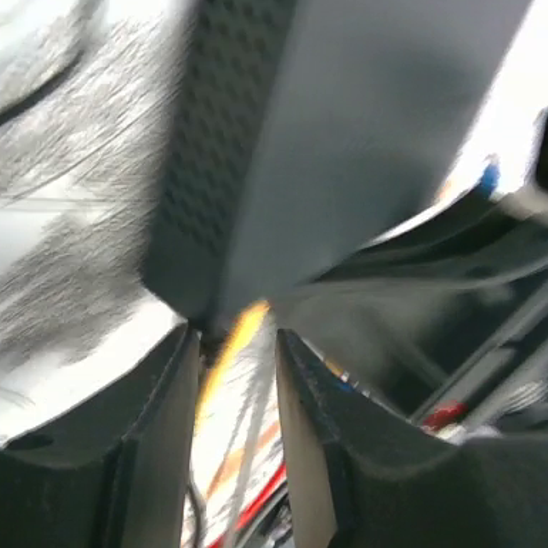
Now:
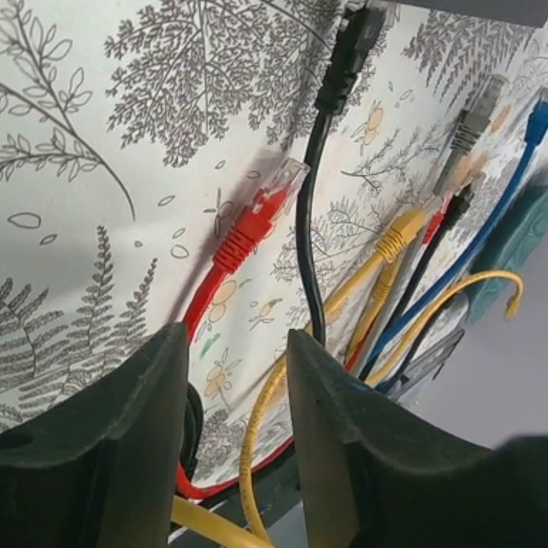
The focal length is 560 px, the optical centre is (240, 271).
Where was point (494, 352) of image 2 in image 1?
hidden
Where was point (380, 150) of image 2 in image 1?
hidden
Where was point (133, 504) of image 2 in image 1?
on the gripper
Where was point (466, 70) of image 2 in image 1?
hidden
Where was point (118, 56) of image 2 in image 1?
out of view
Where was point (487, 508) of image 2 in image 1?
on the gripper
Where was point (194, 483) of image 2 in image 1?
out of view
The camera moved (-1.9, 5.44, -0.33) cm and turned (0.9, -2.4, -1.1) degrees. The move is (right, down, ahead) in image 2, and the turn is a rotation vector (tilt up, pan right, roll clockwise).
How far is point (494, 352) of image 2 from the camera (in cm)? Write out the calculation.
In image 1: hidden, so can't triangulate
Estimated depth: about 77.7 cm
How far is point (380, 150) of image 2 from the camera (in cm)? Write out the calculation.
In image 1: hidden, so can't triangulate
Estimated depth: about 25.0 cm
